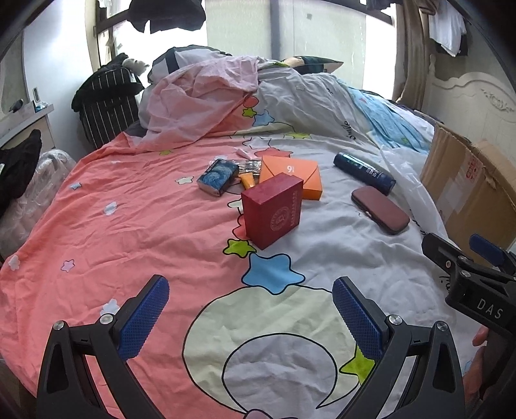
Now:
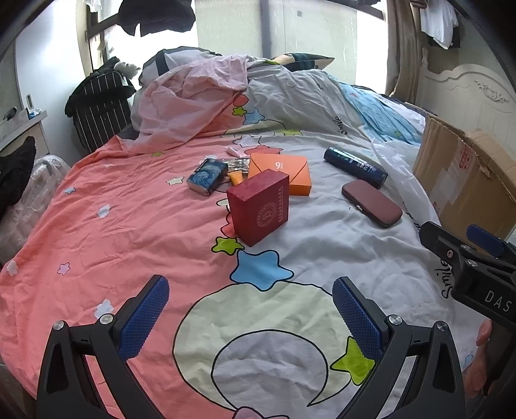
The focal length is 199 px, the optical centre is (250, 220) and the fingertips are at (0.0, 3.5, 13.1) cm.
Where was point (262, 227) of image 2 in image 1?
[275, 230]
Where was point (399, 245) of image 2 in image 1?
[406, 252]
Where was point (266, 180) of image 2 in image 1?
[280, 184]
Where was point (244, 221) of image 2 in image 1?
[257, 224]
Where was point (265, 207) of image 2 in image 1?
[279, 211]
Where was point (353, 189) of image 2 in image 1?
[362, 195]
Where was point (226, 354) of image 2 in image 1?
[237, 357]
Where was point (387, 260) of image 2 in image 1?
[394, 267]
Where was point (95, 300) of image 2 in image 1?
[100, 300]
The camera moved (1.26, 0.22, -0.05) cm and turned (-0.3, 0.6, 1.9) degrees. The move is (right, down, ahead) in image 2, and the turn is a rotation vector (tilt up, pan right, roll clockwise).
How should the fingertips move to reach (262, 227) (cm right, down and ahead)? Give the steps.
Same point in image 1: (275, 230)
Lens distortion: small
Corrected for the turn = (275, 230) rotated by (0.3, -0.6, -1.9) degrees = (273, 228)
Shift in x = 273 - 262 = 11 px
Pixels from centre = 273 - 250 = 23 px
Depth = (focal length * move right - pixels from centre * move ahead) / shift = (199 * 1.26 - 23 * (-0.05)) / 11 = (250.74 - (-1.15)) / 11 = 251.89 / 11 = 22.9 cm
Right of the camera = (x - centre x) * depth / focal length = (262 - 250) * 22.9 / 199 = 1.4 cm
Down from the camera = (y - centre y) * depth / focal length = (227 - 220) * 22.9 / 199 = 0.8 cm
From the fingertips = (right, down, depth) - fingertips = (1.4, 0.8, 22.9) - (0.0, 3.5, 13.1) = (1.4, -2.7, 9.8) cm
Is that point where the fingertips would close? no
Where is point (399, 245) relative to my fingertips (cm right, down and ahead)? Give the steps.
Same point in image 1: (406, 252)
Lens distortion: too large to triangulate
Depth by eye ≈ 21.2 cm
Right of the camera ≈ 20.1 cm
Down from the camera ≈ 3.4 cm
From the fingertips = (right, down, depth) - fingertips = (20.1, 3.4, 21.2) - (0.0, 3.5, 13.1) = (20.1, -0.1, 8.1) cm
Is that point where the fingertips would close? no
